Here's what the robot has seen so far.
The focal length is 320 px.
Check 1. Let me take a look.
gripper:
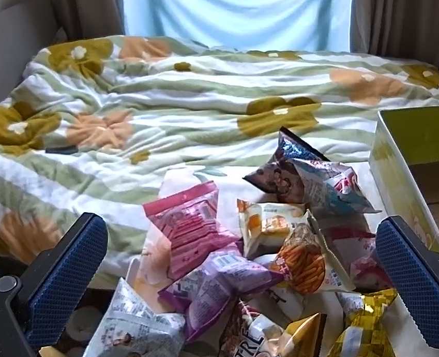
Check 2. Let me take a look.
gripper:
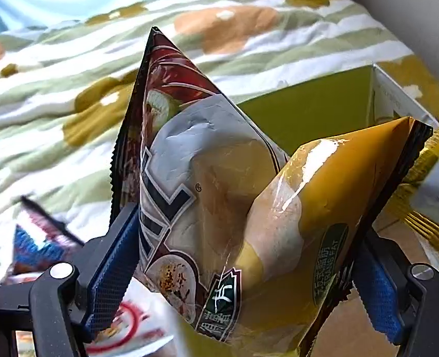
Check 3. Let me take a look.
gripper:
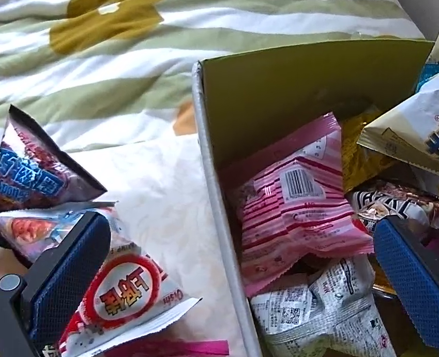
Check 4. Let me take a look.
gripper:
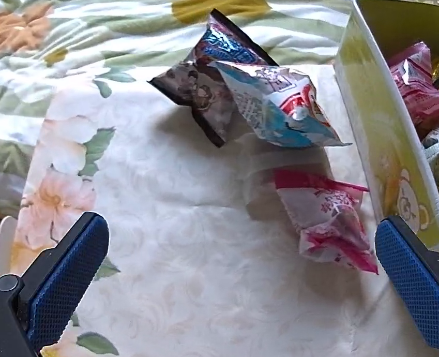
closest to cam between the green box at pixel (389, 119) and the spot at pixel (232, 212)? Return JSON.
{"result": "green box at pixel (389, 119)"}
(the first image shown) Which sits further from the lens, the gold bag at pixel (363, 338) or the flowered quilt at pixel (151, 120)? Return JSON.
{"result": "flowered quilt"}
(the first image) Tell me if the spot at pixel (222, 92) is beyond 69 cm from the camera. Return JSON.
{"result": true}
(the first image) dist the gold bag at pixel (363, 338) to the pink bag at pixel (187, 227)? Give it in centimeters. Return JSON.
{"result_cm": 27.4}
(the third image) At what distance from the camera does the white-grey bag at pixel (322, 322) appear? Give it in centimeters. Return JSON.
{"result_cm": 18.9}
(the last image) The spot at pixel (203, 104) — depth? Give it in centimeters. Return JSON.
{"result_cm": 34.5}
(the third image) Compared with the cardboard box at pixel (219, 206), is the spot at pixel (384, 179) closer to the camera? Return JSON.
{"result": false}
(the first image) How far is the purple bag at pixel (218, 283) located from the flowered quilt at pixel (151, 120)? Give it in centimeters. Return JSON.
{"result_cm": 81.5}
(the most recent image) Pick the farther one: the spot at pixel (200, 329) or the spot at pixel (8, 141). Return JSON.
{"result": "spot at pixel (8, 141)"}
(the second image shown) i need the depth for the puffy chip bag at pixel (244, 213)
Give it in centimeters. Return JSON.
{"result_cm": 9.0}
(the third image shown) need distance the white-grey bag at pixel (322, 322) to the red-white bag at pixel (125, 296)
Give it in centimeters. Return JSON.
{"result_cm": 12.7}
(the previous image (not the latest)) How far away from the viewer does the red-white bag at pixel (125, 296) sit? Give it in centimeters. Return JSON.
{"result_cm": 19.0}
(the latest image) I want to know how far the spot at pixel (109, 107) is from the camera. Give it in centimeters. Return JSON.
{"result_cm": 38.4}
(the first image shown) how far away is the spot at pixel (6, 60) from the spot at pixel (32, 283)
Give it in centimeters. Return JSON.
{"result_cm": 139.3}
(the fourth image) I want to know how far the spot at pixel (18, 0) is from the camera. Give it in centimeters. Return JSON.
{"result_cm": 77.8}
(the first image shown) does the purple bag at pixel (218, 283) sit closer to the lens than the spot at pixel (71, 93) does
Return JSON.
{"result": true}
